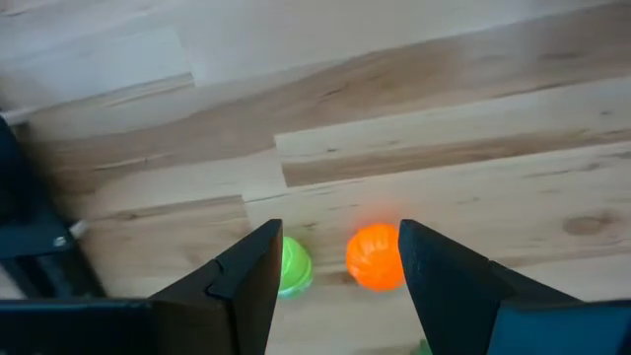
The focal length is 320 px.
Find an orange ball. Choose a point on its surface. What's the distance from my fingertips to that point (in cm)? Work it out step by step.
Where the fingertips would meet: pixel (347, 236), depth ≈ 11.0 cm
Orange ball: pixel (373, 257), depth ≈ 23.4 cm
Ahead = object depth - fingertip depth = 23.4 - 11.0 = 12.4 cm
Right of the fingertips ≈ 3.0 cm
Down from the fingertips ≈ 3.8 cm
Distance = √(ahead² + right² + down²) = √(12.4² + 3.0² + 3.8²) = 13.3 cm
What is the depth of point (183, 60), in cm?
22.3
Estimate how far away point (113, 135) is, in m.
0.254
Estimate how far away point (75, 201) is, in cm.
28.8
